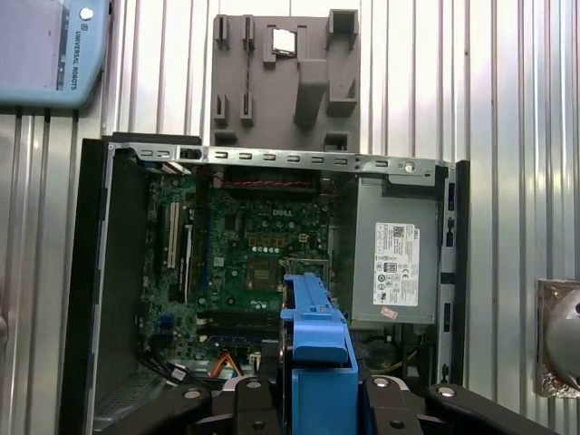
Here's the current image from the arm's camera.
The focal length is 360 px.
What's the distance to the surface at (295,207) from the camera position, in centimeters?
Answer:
48.2 centimeters
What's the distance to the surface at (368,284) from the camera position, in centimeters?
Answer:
33.9 centimeters
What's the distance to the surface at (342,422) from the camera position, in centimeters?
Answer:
11.6 centimeters
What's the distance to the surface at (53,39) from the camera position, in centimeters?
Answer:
47.8 centimeters
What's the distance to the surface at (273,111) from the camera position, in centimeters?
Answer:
50.1 centimeters
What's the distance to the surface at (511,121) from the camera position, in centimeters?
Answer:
51.6 centimeters
